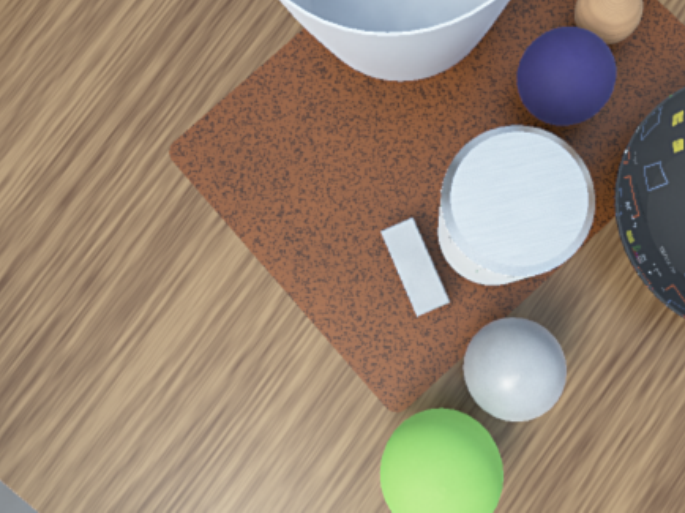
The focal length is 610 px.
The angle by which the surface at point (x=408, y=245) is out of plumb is 90°.
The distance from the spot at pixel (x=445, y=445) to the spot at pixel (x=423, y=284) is 9.4 cm.
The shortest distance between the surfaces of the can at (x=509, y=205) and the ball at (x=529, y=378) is 2.0 cm.
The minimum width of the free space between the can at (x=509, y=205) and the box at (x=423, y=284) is 0.8 cm.
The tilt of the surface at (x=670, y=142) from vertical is 47°.
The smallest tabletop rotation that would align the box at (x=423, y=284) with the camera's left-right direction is 67°.
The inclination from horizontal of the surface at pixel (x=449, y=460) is 25°.
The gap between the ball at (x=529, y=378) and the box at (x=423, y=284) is 2.5 cm.
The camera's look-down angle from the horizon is 81°.
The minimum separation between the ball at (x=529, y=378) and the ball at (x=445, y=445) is 0.7 cm.
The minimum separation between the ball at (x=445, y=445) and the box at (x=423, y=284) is 5.3 cm.
